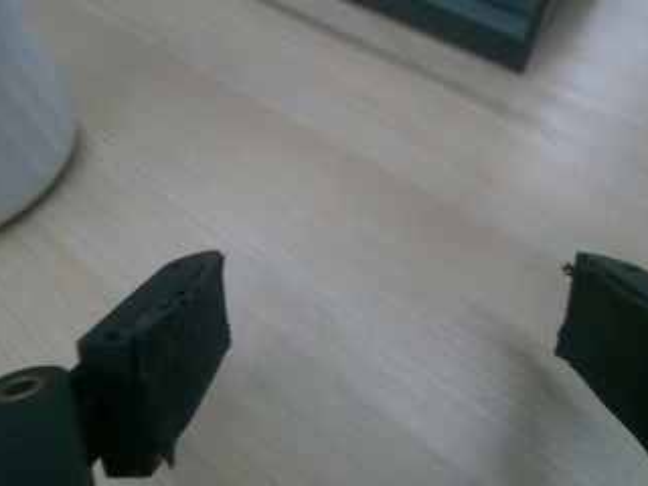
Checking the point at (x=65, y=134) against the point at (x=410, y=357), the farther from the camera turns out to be the point at (x=65, y=134).
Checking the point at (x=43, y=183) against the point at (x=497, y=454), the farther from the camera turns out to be the point at (x=43, y=183).
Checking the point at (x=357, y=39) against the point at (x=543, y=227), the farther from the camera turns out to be the point at (x=357, y=39).
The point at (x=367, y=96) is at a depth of 0.164m.
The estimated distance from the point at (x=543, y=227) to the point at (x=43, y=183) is 0.156m.
